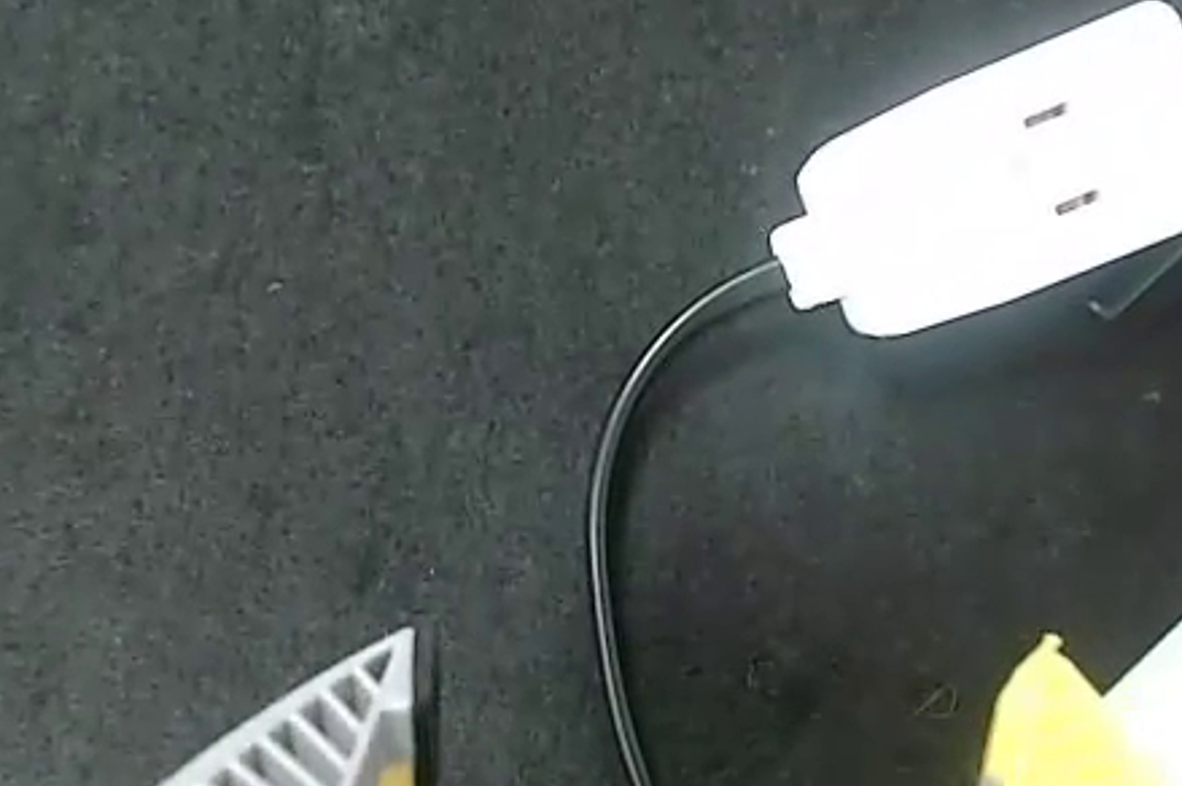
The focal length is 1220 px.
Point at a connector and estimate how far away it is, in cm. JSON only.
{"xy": [1067, 157], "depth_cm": 15.7}
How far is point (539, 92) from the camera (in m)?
0.182
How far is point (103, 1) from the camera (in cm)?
18.5
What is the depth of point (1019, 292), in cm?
15.9
